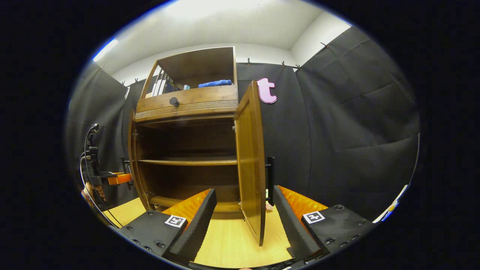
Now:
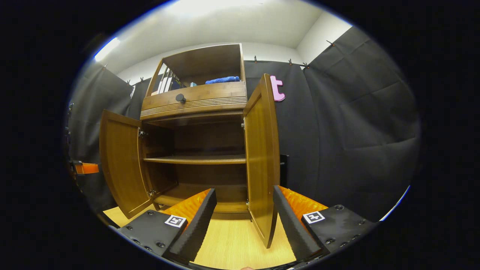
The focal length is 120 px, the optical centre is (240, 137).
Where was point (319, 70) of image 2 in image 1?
[311, 72]
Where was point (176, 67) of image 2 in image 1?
[170, 69]
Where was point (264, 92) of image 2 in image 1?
[251, 98]
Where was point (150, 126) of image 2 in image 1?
[144, 129]
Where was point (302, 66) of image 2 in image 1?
[295, 69]
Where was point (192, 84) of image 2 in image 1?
[185, 86]
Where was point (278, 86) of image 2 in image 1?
[270, 88]
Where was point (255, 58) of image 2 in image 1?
[248, 60]
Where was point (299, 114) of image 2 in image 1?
[290, 116]
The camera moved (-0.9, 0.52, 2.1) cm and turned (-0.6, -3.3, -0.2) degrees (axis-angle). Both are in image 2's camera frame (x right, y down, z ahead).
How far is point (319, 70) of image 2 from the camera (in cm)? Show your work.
In image 1: (311, 72)
Lens distortion: too large to triangulate
Depth ≈ 87.6 cm
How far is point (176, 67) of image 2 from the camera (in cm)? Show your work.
In image 1: (170, 69)
Lens distortion: too large to triangulate
Depth ≈ 75.2 cm
